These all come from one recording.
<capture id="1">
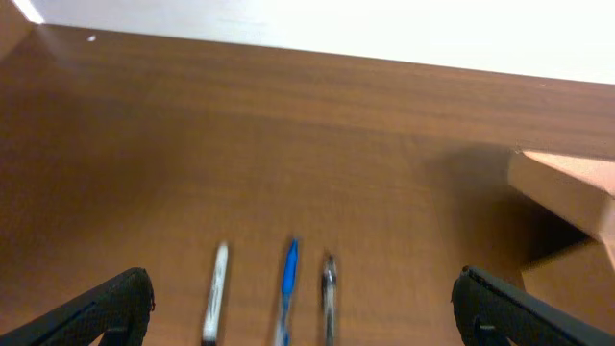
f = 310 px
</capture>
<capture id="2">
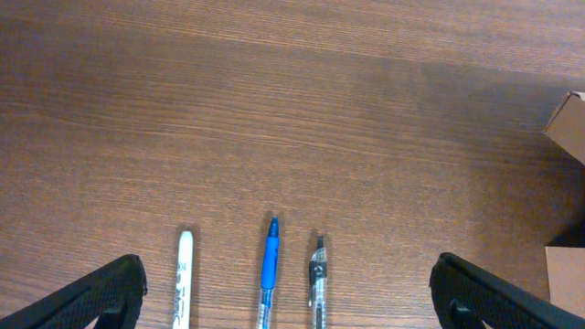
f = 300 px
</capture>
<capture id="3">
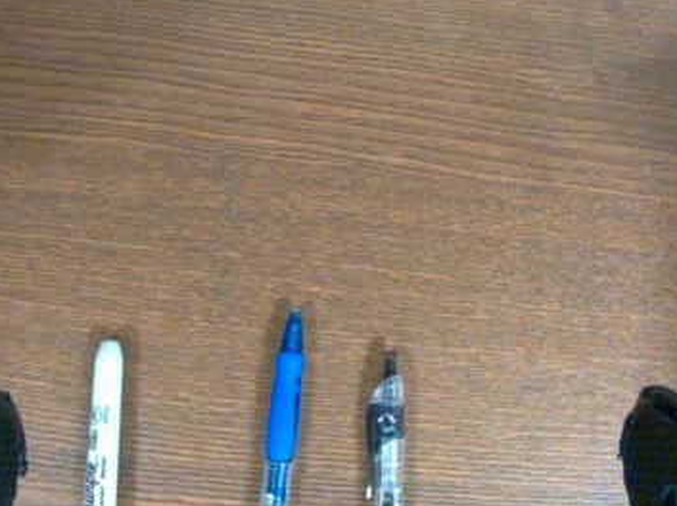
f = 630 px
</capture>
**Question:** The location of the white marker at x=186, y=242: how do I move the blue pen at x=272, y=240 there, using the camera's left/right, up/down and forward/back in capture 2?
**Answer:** left 2.8 inches; down 0.1 inches; back 0.0 inches

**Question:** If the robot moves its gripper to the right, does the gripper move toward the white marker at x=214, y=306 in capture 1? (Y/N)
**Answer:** N

